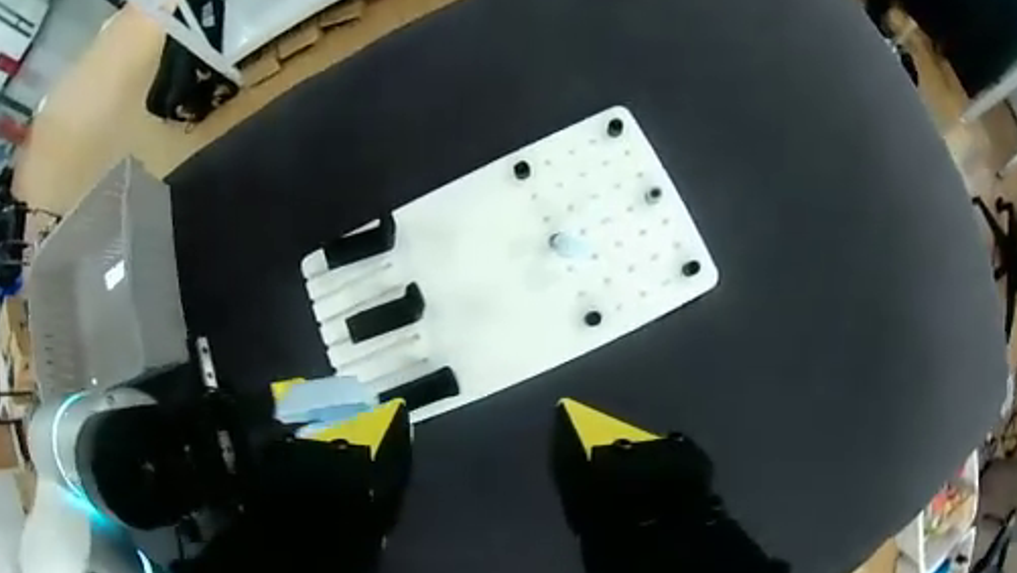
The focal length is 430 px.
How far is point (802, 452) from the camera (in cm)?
25.0
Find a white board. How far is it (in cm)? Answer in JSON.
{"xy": [512, 295], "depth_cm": 30.7}
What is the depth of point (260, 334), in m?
0.340
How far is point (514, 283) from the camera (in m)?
0.309
